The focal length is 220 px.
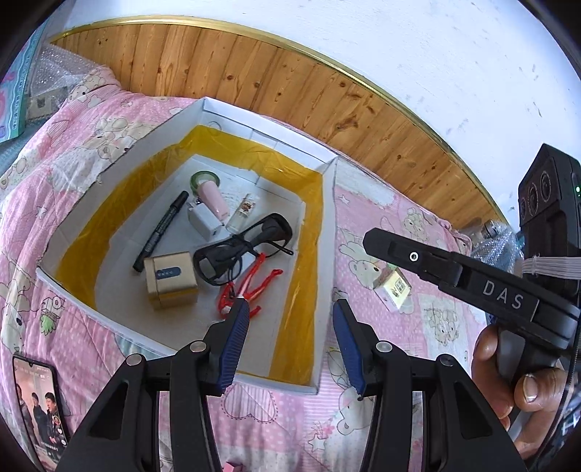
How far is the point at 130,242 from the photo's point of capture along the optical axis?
0.234 m

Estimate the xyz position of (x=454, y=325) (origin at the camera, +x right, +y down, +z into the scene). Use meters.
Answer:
(0.417, 0.200, 0.429)

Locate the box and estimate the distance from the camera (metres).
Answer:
(327,232), 0.235 metres

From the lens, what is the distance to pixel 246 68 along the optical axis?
0.373 metres

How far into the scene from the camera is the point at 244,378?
0.382ft

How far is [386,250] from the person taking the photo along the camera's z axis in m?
0.133

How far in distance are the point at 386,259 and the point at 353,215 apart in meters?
0.339

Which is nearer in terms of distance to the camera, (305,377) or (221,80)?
(305,377)

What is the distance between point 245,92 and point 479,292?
0.553 m

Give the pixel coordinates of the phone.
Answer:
[38, 403]

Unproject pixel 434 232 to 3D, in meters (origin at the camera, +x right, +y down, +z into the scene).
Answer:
(0.470, -0.044, 0.616)

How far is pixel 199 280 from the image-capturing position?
0.834ft

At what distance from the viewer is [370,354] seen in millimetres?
75

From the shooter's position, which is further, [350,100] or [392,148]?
[392,148]

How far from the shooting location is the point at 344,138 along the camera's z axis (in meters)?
0.507

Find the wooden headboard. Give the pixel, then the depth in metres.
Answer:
[291,87], 0.411 metres

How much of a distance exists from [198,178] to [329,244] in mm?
241

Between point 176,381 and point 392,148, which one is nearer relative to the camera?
point 176,381

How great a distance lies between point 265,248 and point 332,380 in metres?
0.206

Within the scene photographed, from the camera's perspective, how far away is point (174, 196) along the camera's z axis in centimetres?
29.7
